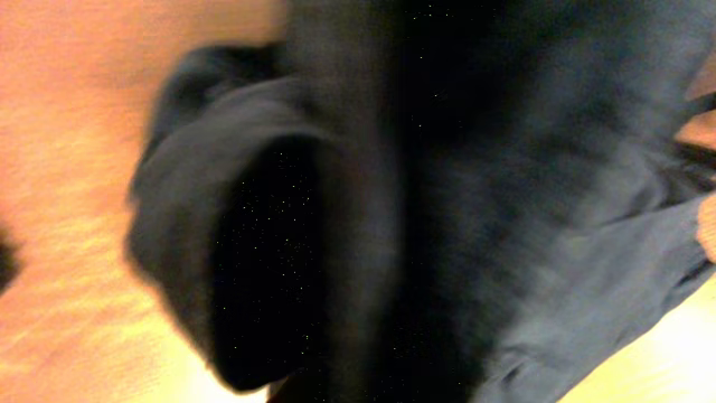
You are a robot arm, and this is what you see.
From where the picture was taken, the point at (121, 120) is about 211 millimetres away.
A string stretched from the point at (110, 213) to the point at (77, 254) would measure 28 millimetres.
From where the picture was taken, the point at (77, 254) is about 201 millimetres away.
Out of the point at (688, 317) and the point at (107, 58), closest to the camera is the point at (107, 58).
